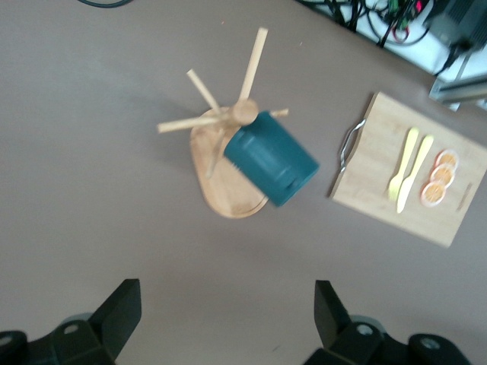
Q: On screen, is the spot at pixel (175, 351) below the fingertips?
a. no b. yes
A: b
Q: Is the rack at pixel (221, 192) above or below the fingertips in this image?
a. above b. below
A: a
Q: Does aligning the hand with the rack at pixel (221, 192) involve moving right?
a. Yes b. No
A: b
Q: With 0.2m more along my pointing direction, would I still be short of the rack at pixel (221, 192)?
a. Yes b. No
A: a
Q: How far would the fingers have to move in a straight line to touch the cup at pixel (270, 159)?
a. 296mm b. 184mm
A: b
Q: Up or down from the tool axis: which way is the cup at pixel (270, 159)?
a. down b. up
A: b
